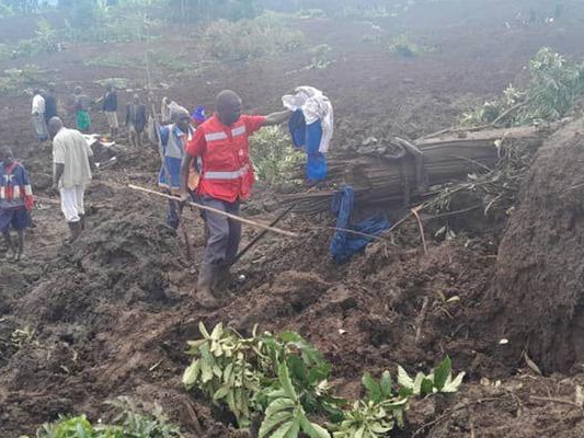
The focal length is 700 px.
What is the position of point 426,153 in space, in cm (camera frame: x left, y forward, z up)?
(-127, 656, 61)

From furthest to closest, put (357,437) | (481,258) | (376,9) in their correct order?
(376,9) → (481,258) → (357,437)

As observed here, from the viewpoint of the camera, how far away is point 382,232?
6.53m

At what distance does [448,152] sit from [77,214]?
4901 millimetres

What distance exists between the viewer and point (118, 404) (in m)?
4.03

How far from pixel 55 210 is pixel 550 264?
8480 mm

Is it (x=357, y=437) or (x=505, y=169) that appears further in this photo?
(x=505, y=169)

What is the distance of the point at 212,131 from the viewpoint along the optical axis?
249 inches

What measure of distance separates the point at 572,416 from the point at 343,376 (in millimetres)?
1616

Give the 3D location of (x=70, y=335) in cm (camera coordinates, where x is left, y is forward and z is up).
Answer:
(195, 610, -103)

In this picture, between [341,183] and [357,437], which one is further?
[341,183]

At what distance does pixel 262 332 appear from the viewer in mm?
5212

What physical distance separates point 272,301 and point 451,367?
1.52 meters

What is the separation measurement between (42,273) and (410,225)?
4.32 metres

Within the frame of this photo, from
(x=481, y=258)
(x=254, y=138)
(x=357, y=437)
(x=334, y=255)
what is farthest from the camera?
(x=254, y=138)

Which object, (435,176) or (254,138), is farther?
(254,138)

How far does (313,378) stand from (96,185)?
876cm

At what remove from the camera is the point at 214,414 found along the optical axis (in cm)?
437

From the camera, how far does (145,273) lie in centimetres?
699

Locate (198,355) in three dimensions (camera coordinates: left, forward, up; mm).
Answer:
(646, 4823, -947)

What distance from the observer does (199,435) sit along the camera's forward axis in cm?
409

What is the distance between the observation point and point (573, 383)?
3.89 metres

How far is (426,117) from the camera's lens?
1460 centimetres
